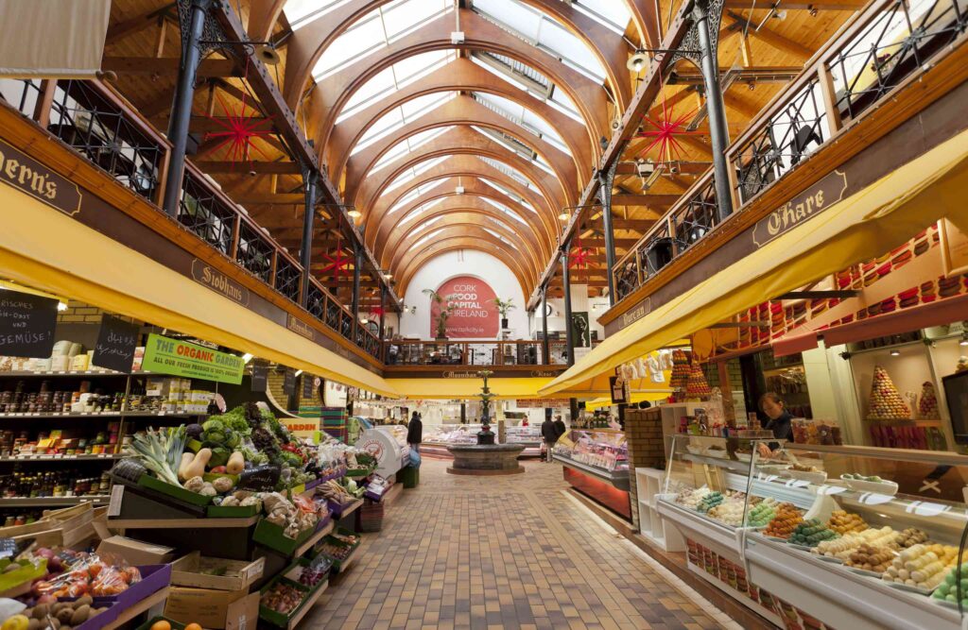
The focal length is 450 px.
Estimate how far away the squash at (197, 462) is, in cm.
293.2
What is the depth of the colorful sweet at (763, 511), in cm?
276.9
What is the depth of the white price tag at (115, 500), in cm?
268.6
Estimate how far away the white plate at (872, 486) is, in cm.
229.5
